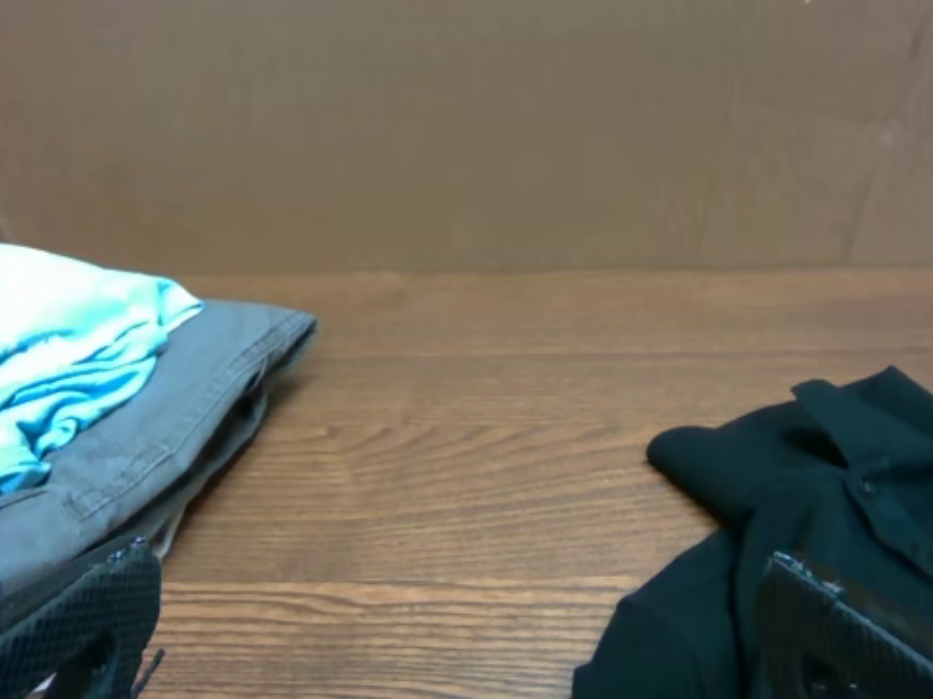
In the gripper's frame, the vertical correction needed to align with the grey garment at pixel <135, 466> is 9.9 cm down.
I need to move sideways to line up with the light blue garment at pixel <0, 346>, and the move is 22.7 cm to the left.
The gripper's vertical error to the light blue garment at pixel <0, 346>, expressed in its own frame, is 6.0 cm down.
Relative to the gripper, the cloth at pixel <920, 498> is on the right.
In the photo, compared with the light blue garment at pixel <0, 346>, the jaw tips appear lower.
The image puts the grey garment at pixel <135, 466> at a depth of 28.3 cm.
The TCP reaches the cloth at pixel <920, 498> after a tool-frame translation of 23.3 cm to the right, 13.5 cm down and 18.3 cm forward.
